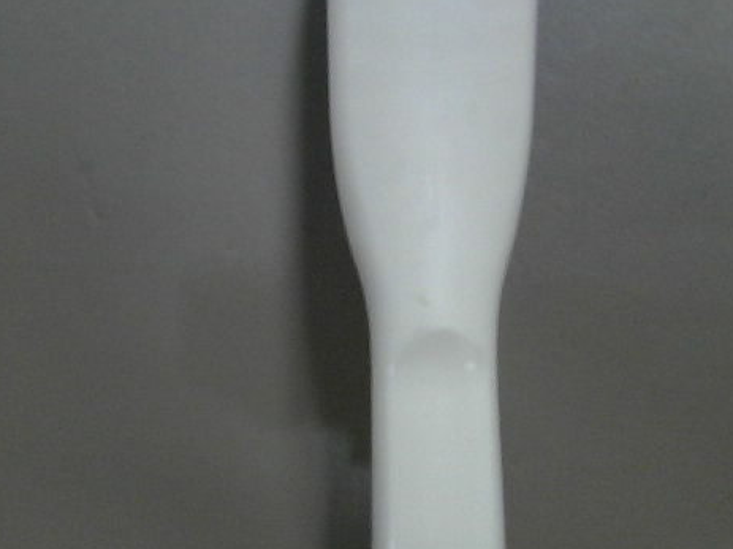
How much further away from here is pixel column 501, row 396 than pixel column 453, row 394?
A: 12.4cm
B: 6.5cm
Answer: B
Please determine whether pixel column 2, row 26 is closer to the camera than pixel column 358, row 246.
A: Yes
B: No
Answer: B
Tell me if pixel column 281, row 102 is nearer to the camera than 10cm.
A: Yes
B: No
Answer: B
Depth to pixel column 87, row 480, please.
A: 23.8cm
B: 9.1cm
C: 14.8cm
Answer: A
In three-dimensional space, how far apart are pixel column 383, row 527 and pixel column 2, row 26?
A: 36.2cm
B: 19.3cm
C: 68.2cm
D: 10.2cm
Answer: B
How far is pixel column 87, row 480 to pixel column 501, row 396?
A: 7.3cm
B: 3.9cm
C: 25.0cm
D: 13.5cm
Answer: D
